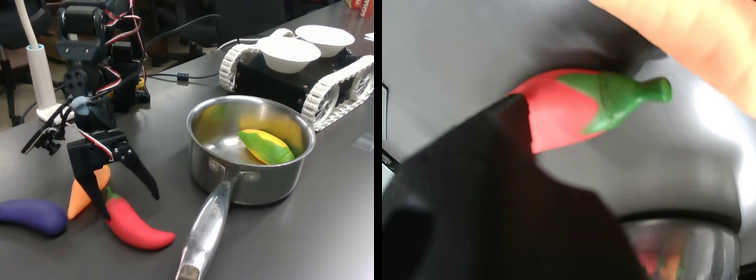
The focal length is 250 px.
Who's closer to the camera, the surface at (641, 192) or the surface at (643, 60)? -> the surface at (643, 60)
Estimate the distance between the camera and the surface at (673, 123). Use cm. -> approximately 14.0 centimetres
Which object has the greater depth, the surface at (500, 51) or the surface at (692, 190)? -> the surface at (692, 190)
